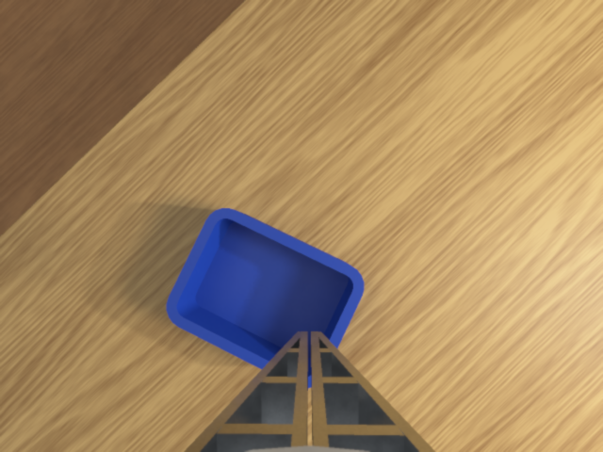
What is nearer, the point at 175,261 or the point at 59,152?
the point at 175,261

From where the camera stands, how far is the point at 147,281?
11.04 inches

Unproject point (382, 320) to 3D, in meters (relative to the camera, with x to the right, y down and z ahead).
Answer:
(0.069, 0.081, 0.270)

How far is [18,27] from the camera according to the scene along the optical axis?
954 millimetres

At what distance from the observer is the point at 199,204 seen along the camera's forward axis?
28.2cm

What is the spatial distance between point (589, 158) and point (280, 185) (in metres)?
0.264

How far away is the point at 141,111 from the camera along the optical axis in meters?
0.288

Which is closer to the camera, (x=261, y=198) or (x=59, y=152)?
(x=261, y=198)

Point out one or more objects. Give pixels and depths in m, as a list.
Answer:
- tray (261, 289): 0.273 m

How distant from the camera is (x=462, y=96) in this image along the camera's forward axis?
276 mm

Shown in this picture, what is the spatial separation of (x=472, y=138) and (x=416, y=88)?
6.5 centimetres

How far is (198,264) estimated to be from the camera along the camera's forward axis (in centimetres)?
24.4

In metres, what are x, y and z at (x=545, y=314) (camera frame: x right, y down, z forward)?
(0.203, 0.074, 0.265)

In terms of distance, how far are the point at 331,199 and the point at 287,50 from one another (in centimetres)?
14.0

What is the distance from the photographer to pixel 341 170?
0.911 ft

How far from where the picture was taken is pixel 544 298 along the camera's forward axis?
26.5cm

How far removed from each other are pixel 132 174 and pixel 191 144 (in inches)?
2.37

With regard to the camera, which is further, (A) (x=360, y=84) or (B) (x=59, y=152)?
(B) (x=59, y=152)
